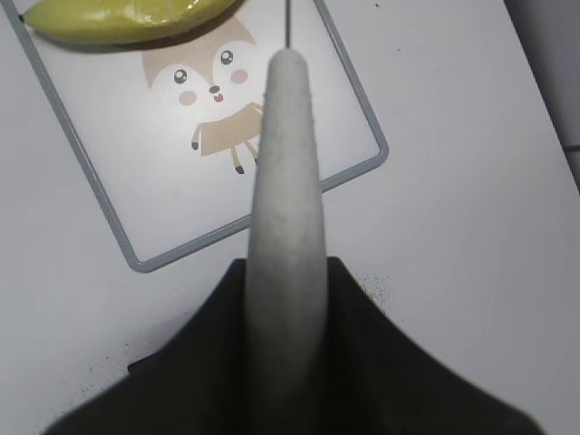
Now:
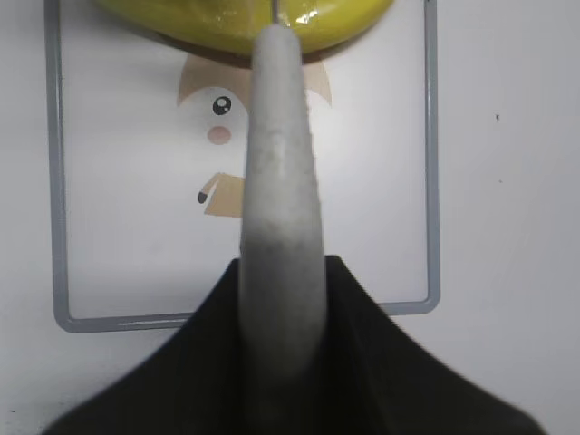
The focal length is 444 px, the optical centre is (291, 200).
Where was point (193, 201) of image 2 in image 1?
[189, 150]
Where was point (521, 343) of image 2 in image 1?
[456, 157]
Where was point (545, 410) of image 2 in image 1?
[492, 196]
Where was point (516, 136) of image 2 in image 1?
[393, 14]
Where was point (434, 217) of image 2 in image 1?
[360, 94]
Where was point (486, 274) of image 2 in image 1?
[412, 119]
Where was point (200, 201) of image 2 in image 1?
[194, 148]
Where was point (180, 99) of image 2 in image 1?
[150, 82]
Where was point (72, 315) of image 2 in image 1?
[140, 259]
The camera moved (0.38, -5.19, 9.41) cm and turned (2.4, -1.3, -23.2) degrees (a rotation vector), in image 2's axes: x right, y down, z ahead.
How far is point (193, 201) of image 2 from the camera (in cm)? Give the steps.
Match in image 1: (189, 150)
Lens distortion: small
Without the rotation = (189, 150) rotated by (-2.4, 1.3, 23.2) degrees = (224, 135)
Parallax in y = 135 - 201 = -66 px
Pixels from centre = 135 - 200 = -65 px
Depth = (focal length · move down - pixels from centre · move ahead) / parallax = (444 · (-5.19) - (-65) · 9.41) / (-66) = (-2304.36 - (-611.65)) / (-66) = -1692.71 / (-66) = 25.6 cm
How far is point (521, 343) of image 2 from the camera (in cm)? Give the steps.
Match in image 1: (456, 157)
Lens distortion: small
Without the rotation = (456, 157) rotated by (-2.4, 1.3, 23.2) degrees = (467, 246)
Parallax in y = 246 - 343 = -97 px
Pixels from centre = 246 - 200 = 46 px
Depth = (focal length · move down - pixels from centre · move ahead) / parallax = (444 · (-5.19) - 46 · 9.41) / (-97) = (-2304.36 - 432.86) / (-97) = -2737.22 / (-97) = 28.2 cm
